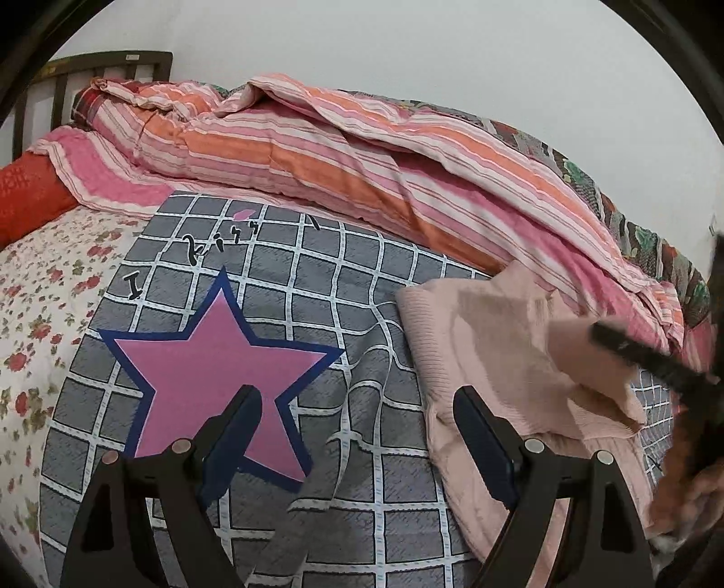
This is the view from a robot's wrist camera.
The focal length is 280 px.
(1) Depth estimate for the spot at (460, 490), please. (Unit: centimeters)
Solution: 14.1 centimeters, roughly.
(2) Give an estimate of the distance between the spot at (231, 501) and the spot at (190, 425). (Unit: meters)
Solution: roughly 0.050 meters
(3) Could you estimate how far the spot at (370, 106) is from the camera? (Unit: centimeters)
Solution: Depth: 33.1 centimeters.
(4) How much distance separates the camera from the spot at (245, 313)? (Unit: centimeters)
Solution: 20.8 centimeters or so.
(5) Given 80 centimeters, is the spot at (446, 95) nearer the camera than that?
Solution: Yep.
